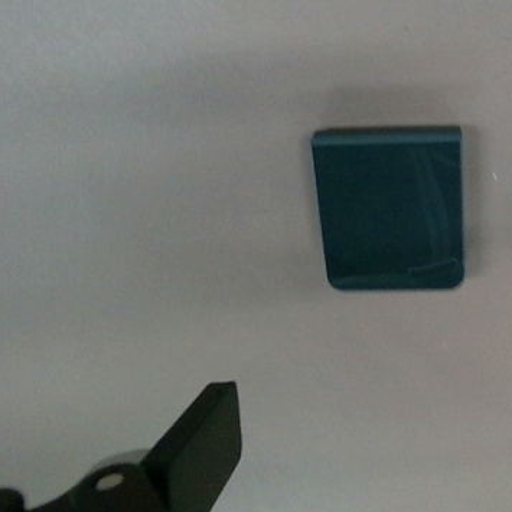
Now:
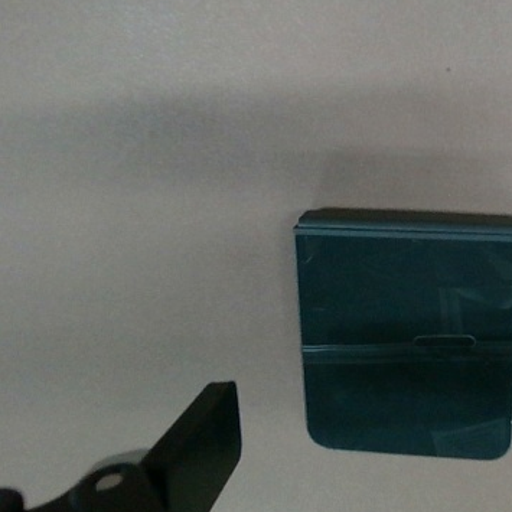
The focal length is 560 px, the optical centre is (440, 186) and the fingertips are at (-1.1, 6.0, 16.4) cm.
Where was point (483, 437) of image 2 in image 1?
[446, 273]
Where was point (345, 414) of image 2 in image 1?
[352, 265]
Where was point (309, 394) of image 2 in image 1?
[327, 257]
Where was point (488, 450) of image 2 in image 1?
[449, 282]
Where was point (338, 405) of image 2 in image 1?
[348, 260]
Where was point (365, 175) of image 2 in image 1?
[355, 103]
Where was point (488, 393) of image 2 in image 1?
[446, 243]
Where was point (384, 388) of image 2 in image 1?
[377, 245]
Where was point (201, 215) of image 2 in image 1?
[240, 140]
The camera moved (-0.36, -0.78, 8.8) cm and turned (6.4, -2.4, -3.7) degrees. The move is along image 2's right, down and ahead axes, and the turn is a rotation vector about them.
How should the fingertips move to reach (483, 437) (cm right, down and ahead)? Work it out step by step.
Same point in image 1: (446, 273)
Lens distortion: small
Corrected for the turn = (446, 273) rotated by (-6.4, 2.4, 3.7) degrees = (462, 340)
Parallax in y = 340 - 437 = -97 px
Pixels from centre = 340 - 186 = 154 px
Depth = (focal length * move down - pixels from centre * move ahead) / parallax = (560 * (-0.78) - 154 * 8.8) / (-97) = (-436.8 - 1355.2) / (-97) = -1792 / (-97) = 18.5 cm
Right of the camera = (x - centre x) * depth / focal length = (483 - 440) * 18.5 / 560 = 1.4 cm
Down from the camera = (y - centre y) * depth / focal length = (437 - 186) * 18.5 / 560 = 8.3 cm
From the fingertips = (right, down, depth) - fingertips = (1.4, 8.3, 18.5) - (-1.1, 6.0, 16.4) = (2.5, 2.3, 2.1) cm
Would the fingertips close on that exact spot? no
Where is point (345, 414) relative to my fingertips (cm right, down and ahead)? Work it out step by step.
Same point in image 1: (352, 265)
Lens distortion: small
Corrected for the turn = (352, 265) rotated by (-6.4, 2.4, 3.7) degrees = (367, 324)
Parallax in y = 324 - 414 = -90 px
Pixels from centre = 324 - 186 = 138 px
Depth = (focal length * move down - pixels from centre * move ahead) / parallax = (560 * (-0.78) - 138 * 8.8) / (-90) = (-436.8 - 1214.4) / (-90) = -1651.2 / (-90) = 18.3 cm
Right of the camera = (x - centre x) * depth / focal length = (345 - 440) * 18.3 / 560 = -3.1 cm
Down from the camera = (y - centre y) * depth / focal length = (414 - 186) * 18.3 / 560 = 7.5 cm
From the fingertips = (right, down, depth) - fingertips = (-3.1, 7.5, 18.3) - (-1.1, 6.0, 16.4) = (-2.0, 1.5, 1.9) cm
Would the fingertips close on that exact spot? no
